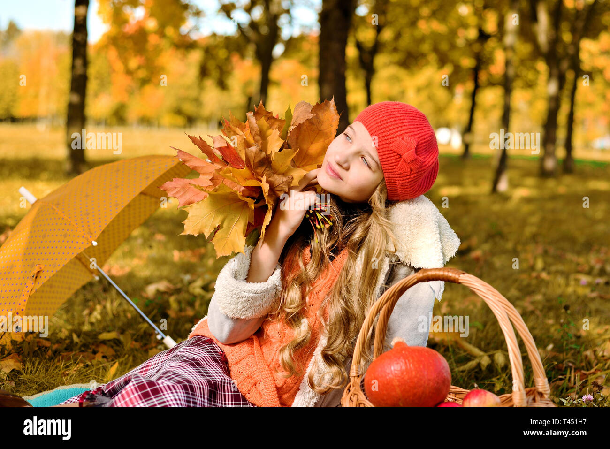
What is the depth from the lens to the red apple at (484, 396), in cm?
179.5
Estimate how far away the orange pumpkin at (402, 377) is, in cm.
178.8
